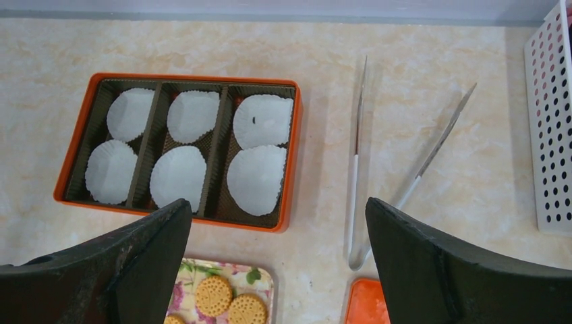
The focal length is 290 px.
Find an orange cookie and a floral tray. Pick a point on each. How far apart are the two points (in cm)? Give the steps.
Orange cookie: pixel (213, 293), depth ~ 37.2 cm
Floral tray: pixel (249, 278), depth ~ 38.3 cm
Gap across the image ~ 4.7 cm
Depth gap = 38.3 - 37.2 = 1.1 cm
Distance = sqrt(gap across the image**2 + depth gap**2) = sqrt(4.7**2 + 1.1**2) = 4.8 cm
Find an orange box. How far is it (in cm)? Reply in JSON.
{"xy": [219, 212], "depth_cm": 40.5}
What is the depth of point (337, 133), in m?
0.42
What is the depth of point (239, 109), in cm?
43.8
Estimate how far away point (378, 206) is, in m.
0.13
